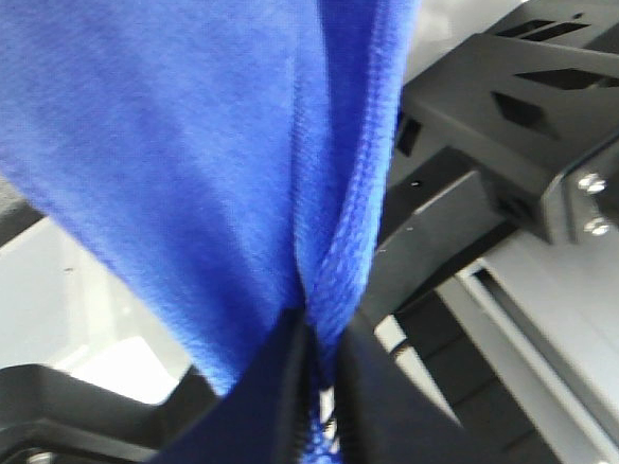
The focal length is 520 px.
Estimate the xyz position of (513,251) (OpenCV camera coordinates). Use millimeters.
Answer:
(136, 13, 349)

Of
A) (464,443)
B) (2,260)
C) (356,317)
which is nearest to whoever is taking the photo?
(464,443)

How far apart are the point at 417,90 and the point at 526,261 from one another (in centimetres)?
14.6

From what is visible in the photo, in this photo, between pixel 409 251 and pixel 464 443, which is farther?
pixel 409 251

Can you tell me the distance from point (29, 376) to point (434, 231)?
0.747ft

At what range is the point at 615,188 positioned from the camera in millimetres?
232

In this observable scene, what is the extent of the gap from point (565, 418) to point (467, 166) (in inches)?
6.33

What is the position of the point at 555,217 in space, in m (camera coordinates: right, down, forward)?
(0.117, -0.007, 0.249)

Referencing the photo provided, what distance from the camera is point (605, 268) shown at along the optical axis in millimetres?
320

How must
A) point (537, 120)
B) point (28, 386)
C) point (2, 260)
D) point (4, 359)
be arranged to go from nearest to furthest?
point (28, 386), point (537, 120), point (4, 359), point (2, 260)

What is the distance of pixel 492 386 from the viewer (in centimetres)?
31.1

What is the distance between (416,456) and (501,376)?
0.29 meters

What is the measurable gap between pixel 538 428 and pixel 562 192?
160 mm

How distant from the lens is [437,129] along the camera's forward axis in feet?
1.13

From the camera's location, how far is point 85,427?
22.3cm

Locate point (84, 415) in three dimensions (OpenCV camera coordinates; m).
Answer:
(-0.094, 0.077, 0.225)

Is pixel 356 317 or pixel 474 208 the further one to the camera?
pixel 474 208

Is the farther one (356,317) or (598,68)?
(598,68)

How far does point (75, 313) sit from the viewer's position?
797 mm

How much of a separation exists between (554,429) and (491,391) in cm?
4.6

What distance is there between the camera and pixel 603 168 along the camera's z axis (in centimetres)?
22.8

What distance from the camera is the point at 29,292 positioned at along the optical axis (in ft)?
2.81

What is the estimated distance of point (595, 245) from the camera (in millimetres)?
329
